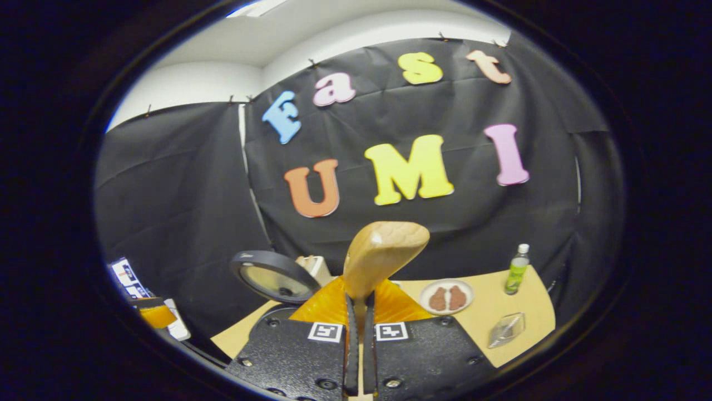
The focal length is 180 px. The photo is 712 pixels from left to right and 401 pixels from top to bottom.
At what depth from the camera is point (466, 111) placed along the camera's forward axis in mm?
604

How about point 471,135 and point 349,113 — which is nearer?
point 471,135

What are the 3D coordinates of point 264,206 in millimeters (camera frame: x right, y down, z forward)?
(-588, 21, 1034)

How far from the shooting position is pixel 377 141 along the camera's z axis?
77.8 centimetres

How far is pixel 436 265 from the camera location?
2.507 feet

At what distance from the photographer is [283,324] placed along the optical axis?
0.061 m

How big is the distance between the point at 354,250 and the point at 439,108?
0.858 metres

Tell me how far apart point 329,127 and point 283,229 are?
699 millimetres

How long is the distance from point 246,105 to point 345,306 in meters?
1.545

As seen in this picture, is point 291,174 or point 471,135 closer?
point 471,135

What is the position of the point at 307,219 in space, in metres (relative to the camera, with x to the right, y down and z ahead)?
(-0.267, 0.097, 0.949)

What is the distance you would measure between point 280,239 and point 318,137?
0.725 meters

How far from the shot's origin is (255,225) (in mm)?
1017

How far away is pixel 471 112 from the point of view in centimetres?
59.4

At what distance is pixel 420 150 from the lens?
0.722m

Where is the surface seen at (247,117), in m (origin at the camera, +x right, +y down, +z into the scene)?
(-0.801, -0.716, 0.982)

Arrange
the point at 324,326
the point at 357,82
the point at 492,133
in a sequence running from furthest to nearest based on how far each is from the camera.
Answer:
the point at 357,82 → the point at 492,133 → the point at 324,326

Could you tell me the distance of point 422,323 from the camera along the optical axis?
6.2 cm

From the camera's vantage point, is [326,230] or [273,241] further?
[273,241]

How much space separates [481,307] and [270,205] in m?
1.202

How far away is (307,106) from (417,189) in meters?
0.781

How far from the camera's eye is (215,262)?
856 millimetres

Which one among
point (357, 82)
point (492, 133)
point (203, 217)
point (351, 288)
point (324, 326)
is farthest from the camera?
point (203, 217)
